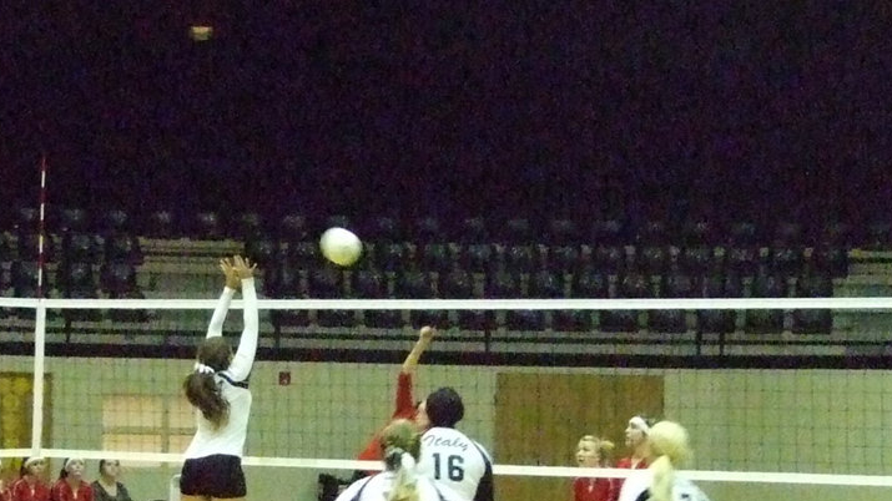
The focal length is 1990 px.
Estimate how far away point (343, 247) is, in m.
11.094
